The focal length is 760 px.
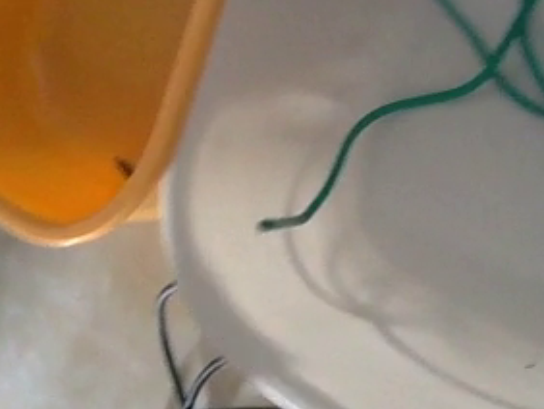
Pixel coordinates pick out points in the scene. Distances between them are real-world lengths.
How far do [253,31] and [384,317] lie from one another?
0.10 meters

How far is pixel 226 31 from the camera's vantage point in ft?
0.65

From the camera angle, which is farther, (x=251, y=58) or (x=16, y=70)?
(x=16, y=70)

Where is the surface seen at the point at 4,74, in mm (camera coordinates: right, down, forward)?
(-107, -53, 317)

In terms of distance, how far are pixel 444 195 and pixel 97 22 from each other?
165mm

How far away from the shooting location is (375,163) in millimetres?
238

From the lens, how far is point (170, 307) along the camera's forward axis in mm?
290

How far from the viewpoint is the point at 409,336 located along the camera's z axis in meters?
0.23

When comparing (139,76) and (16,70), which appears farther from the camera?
(16,70)

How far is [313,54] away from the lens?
9.10 inches

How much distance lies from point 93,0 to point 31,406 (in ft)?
0.56

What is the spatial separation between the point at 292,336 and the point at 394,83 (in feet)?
0.28

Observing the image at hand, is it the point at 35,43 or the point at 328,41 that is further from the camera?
the point at 35,43

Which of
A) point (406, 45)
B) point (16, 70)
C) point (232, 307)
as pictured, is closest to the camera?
point (232, 307)

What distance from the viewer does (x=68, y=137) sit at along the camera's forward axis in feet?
1.04

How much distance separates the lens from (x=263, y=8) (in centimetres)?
20.4

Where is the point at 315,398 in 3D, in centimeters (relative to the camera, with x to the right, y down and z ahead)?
(1.0, 4.6, 18.0)

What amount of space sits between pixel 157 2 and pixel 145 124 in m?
0.05

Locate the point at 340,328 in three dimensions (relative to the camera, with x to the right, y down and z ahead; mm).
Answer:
(20, 36, 218)

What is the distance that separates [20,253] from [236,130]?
0.17m

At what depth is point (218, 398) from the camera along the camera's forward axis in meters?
0.28

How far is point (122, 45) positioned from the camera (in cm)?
30.4

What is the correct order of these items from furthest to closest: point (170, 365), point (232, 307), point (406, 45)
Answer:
point (170, 365)
point (406, 45)
point (232, 307)
